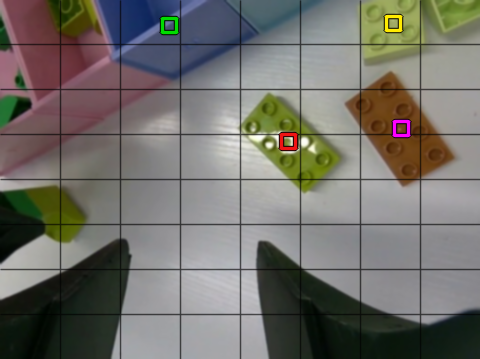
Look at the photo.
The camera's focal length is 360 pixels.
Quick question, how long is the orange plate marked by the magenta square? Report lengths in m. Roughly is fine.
0.06
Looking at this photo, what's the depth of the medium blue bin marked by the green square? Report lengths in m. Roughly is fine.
0.20
